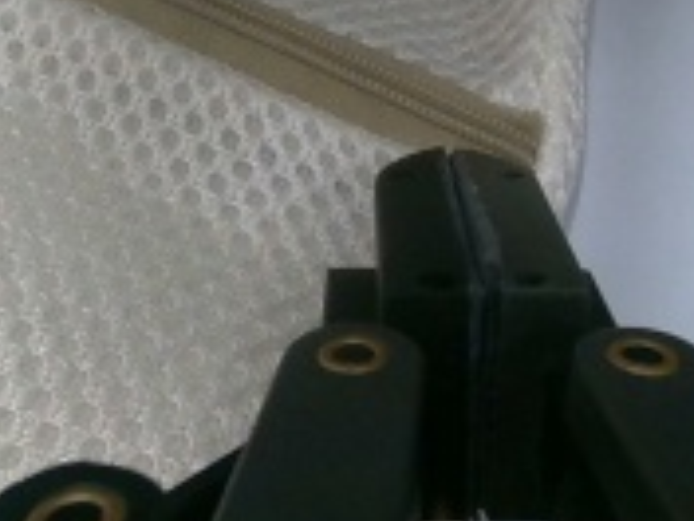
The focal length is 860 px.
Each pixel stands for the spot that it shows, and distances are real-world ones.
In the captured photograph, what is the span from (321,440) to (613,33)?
9.9cm

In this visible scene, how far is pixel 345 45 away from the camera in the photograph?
11.4cm

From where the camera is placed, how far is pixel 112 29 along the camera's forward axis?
0.388 ft

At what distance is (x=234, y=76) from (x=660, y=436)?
7.1 centimetres

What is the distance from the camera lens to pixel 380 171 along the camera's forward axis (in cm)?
9.9

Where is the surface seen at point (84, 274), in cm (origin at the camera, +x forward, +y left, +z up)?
(10.0, 3.0, -0.2)

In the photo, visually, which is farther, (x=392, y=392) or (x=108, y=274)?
(x=108, y=274)

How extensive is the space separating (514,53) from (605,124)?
0.02 m

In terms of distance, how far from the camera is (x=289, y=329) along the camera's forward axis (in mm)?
96

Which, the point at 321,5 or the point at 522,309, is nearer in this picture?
the point at 522,309

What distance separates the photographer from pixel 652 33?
135 mm

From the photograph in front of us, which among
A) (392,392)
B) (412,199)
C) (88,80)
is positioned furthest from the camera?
(88,80)

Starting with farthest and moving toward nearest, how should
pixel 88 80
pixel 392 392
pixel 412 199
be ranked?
1. pixel 88 80
2. pixel 412 199
3. pixel 392 392

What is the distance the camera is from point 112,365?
0.313ft

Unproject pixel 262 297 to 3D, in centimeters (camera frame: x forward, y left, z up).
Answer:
(9.9, 1.0, -0.4)

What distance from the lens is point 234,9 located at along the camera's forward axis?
12.2cm

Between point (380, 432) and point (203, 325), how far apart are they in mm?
41

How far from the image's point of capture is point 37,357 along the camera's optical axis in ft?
0.31

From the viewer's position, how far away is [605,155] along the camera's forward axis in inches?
4.86

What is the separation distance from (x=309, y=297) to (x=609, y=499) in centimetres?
4.4

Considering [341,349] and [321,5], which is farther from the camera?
[321,5]

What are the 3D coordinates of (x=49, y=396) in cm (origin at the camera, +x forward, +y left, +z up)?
(9.3, 3.2, -1.5)

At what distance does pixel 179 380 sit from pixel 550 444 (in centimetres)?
4.1
